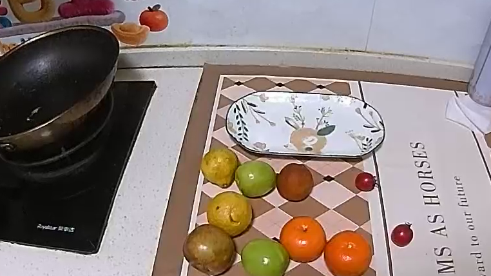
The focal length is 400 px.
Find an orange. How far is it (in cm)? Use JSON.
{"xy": [301, 239], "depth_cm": 52.1}
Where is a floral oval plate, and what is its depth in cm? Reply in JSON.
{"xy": [265, 122], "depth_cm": 71.5}
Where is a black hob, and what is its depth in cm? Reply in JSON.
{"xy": [64, 213], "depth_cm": 59.4}
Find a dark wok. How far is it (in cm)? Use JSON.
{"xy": [43, 88], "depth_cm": 70.1}
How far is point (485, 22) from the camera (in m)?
0.70
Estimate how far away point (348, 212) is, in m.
0.60
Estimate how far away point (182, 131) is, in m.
0.71
